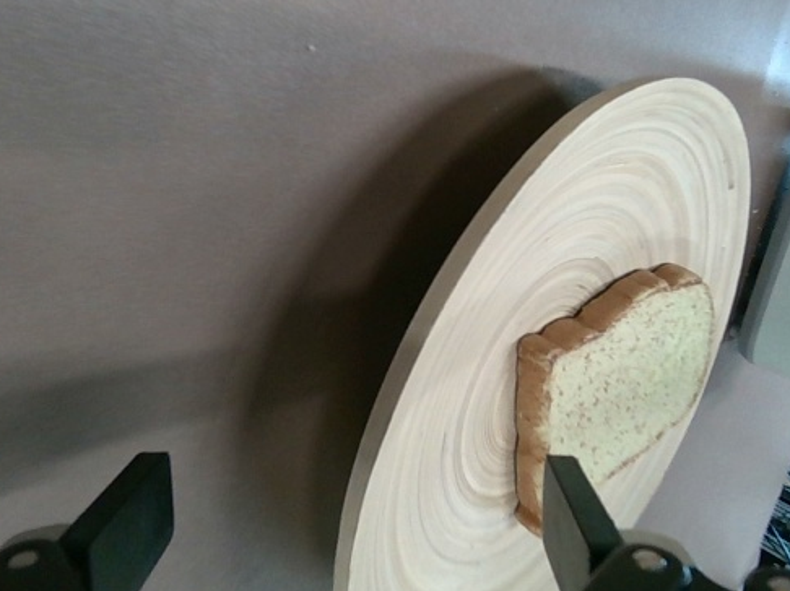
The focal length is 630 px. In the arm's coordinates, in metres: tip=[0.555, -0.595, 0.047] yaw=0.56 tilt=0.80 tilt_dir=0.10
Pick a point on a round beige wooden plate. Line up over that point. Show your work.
Round beige wooden plate: pixel (636, 182)
Spot straight below the gripper: (254, 405)
Gap right in the image: about 0.180 m
Gap up in the image: about 0.039 m
Image right, in the arm's axes = (cos(yaw), sin(yaw)) = (cos(0.56), sin(0.56)) = (0.847, 0.531)
Image up, in the arm's axes = (-sin(yaw), cos(yaw)) = (-0.531, 0.847)
Move = gap right * image right + gap up * image up = 0.180 * (0.847, 0.531) + 0.039 * (-0.531, 0.847) = (0.132, 0.129) m
Goal = tip + move = (0.555, -0.595) + (0.132, 0.129) = (0.687, -0.466) m
Distance to move = sqrt(0.132^2 + 0.129^2) = 0.185 m
Already lined up (within 0.02 m)? 0.185 >= 0.02, so no
